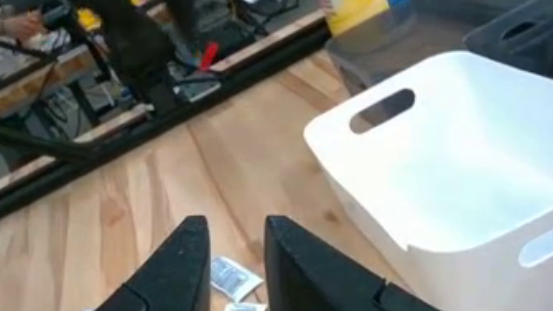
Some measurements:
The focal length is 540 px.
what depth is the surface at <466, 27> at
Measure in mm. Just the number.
596
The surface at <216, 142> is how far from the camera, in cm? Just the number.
67.2
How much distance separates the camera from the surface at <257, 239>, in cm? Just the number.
46.5
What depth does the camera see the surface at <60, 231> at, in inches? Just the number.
24.9
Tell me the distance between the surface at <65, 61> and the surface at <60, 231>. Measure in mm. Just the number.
1205
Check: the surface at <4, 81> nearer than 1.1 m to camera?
Nope
